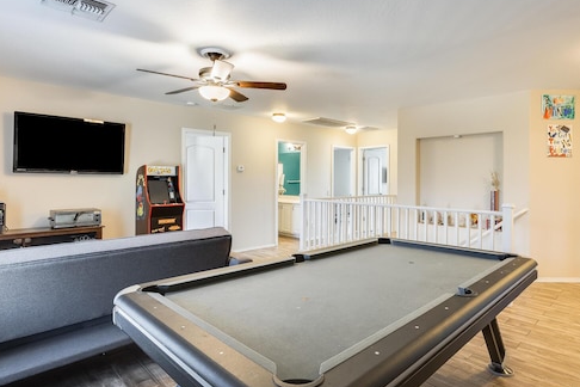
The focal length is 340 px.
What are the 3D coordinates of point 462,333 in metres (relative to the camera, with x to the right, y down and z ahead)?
(0.64, 0.52, 1.27)

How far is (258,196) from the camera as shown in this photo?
6.23m

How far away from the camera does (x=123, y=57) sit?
311cm

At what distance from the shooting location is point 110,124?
4.49 metres

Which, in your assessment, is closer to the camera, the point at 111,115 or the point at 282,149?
the point at 111,115

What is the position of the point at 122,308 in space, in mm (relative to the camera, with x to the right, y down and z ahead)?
(-669, 459, 1410)

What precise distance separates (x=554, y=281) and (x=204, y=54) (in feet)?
15.6

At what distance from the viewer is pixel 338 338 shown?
1172mm

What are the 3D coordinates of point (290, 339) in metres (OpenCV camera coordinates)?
(0.00, 0.49, 1.18)

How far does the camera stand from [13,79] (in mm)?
3878

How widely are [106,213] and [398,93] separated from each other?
4.12 m

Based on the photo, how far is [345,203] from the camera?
4781mm

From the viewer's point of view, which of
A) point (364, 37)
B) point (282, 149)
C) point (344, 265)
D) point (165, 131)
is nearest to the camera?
point (344, 265)

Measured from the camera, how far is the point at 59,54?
3.04m

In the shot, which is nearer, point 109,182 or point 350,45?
point 350,45

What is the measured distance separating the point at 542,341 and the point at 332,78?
9.90 ft

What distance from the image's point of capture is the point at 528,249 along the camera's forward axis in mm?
4141

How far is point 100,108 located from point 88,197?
117cm

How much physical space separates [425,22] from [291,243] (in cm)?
505

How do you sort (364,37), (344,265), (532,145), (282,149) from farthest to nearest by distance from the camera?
(282,149)
(532,145)
(364,37)
(344,265)

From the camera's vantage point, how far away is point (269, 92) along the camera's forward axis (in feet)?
14.0

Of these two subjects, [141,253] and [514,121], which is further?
[514,121]

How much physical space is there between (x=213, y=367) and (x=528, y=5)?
2.56 m
